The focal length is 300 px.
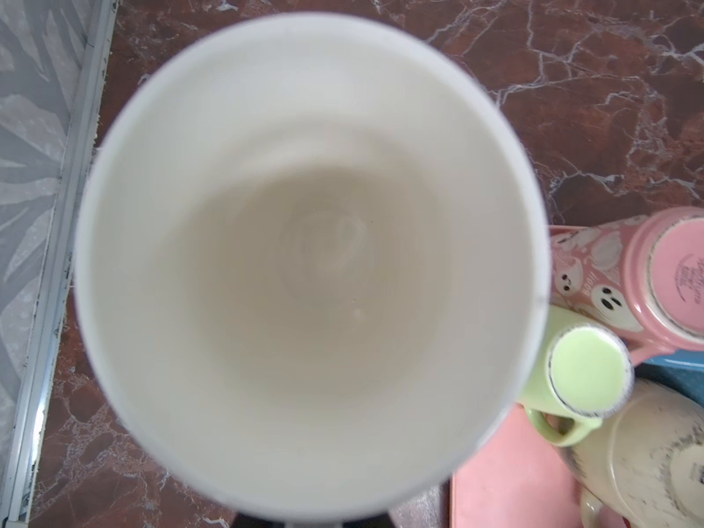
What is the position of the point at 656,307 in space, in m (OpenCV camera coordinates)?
(0.185, 0.025, 0.203)

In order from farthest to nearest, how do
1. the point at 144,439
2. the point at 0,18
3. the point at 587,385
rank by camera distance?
the point at 0,18 → the point at 587,385 → the point at 144,439

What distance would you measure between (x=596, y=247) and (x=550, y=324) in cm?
6.6

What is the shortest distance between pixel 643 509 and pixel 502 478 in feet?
0.325

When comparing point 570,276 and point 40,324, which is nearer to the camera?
point 570,276

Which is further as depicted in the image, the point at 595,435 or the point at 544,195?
the point at 544,195

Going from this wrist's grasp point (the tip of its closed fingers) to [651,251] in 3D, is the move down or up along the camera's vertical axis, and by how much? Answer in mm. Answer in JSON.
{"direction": "up", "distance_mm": 58}

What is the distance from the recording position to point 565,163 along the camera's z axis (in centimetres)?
34.0

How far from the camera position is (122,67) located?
0.312m

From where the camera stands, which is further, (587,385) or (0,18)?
(0,18)

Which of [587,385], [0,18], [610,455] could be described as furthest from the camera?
[0,18]

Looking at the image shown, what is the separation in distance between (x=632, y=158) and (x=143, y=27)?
558mm

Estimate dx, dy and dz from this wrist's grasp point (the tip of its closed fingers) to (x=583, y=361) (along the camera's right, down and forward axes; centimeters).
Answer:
(16.0, 0.9, 11.6)

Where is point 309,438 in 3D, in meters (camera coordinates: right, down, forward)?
(-0.012, 0.044, 0.079)

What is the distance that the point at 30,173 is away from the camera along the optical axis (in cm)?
30.7

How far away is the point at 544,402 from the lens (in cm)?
21.9

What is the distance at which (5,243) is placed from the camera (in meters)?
0.287

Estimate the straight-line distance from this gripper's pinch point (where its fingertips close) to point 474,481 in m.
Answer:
0.280

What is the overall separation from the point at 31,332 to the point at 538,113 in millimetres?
630

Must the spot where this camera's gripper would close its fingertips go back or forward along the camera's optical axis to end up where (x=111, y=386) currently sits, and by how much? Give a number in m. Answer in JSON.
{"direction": "back", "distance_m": 0.038}

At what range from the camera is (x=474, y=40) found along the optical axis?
345mm

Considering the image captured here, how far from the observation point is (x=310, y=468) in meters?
0.069

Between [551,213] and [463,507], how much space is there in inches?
11.33

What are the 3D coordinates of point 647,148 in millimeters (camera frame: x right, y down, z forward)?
(310, -115, 348)

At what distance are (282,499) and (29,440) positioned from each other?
0.419 metres

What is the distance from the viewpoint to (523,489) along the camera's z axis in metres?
0.302

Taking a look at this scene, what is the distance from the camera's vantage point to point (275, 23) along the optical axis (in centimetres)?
4.7
